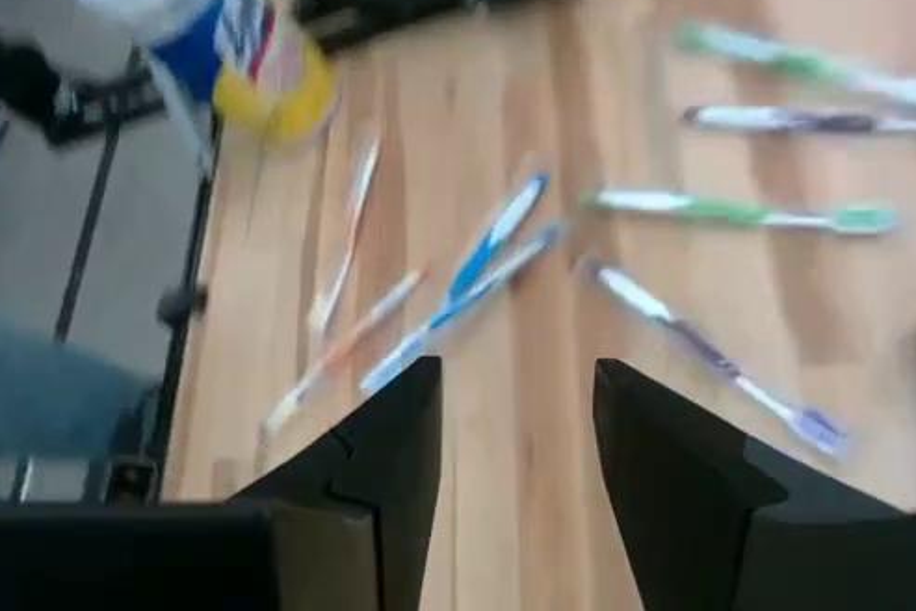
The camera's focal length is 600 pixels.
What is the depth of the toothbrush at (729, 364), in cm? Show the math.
Actual size ≈ 19.0 cm
Endpoints: (588, 258), (843, 450)
Size in the image = √((843 − 588)² + (450 − 258)²) = 319 px
Distance = focal length × actual size ÷ size in the image = 600 × 19.0 ÷ 319 = 35.7 cm
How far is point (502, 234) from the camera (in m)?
0.458
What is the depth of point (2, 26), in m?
2.988
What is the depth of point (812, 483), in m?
0.063
